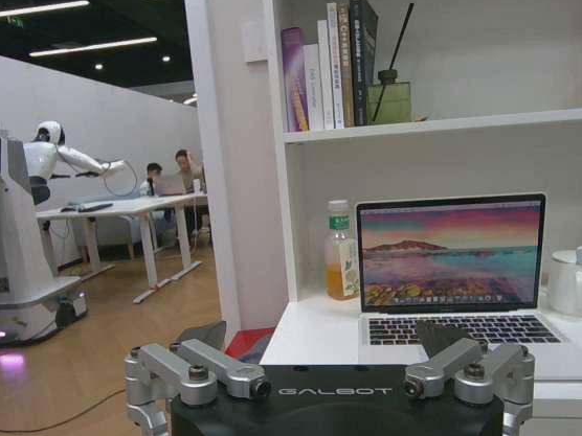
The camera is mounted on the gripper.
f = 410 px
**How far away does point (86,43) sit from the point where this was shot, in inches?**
217.3 in

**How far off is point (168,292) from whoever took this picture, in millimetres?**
3428 mm

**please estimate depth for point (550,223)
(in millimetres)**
969 mm

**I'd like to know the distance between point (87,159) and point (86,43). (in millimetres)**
3398 mm

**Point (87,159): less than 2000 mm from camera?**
no

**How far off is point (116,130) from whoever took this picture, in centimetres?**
526.0 cm

